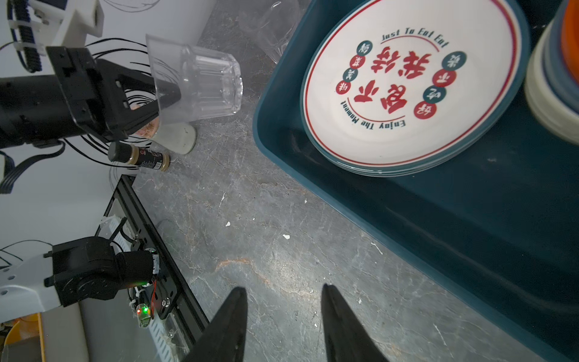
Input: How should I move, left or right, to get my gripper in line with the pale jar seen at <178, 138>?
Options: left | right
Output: left
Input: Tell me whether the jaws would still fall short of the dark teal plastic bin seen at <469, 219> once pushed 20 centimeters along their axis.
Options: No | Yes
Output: No
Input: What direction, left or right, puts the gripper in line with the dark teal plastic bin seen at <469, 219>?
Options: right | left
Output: right
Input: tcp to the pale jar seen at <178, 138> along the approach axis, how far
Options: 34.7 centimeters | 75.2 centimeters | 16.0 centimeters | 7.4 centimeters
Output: 34.7 centimeters
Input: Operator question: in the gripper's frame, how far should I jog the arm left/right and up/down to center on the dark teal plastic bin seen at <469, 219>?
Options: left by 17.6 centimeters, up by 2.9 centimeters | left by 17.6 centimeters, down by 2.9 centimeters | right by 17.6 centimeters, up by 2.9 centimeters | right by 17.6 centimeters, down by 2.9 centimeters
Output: right by 17.6 centimeters, down by 2.9 centimeters
